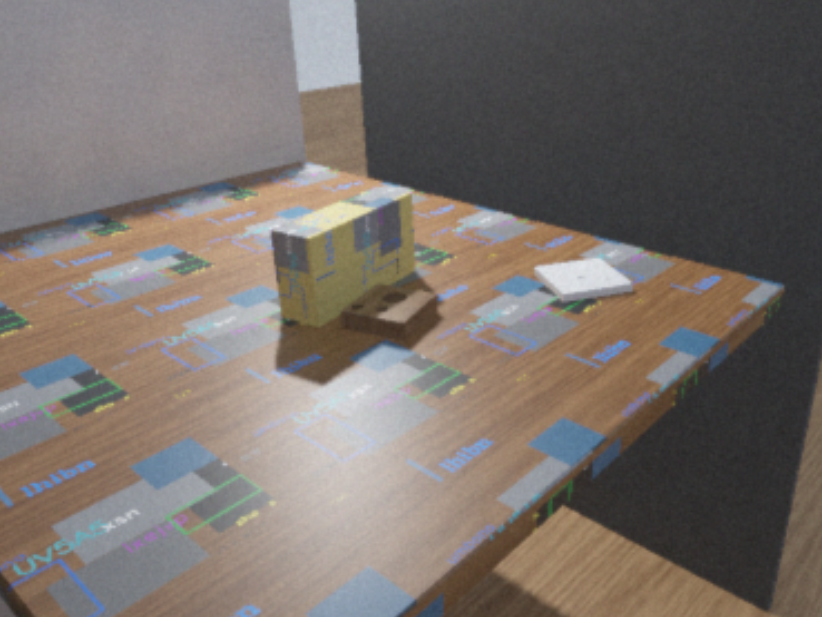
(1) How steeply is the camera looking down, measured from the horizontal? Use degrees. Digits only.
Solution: 26
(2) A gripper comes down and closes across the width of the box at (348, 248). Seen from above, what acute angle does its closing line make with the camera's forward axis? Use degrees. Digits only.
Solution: 55
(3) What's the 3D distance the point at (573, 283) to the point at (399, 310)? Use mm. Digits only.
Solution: 200
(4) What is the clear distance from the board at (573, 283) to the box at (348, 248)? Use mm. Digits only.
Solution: 140
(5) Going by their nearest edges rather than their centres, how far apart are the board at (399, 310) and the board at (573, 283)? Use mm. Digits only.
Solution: 132
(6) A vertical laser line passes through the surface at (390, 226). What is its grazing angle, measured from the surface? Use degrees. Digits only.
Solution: 0
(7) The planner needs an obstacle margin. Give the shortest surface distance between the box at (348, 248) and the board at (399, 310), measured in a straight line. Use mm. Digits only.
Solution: 11
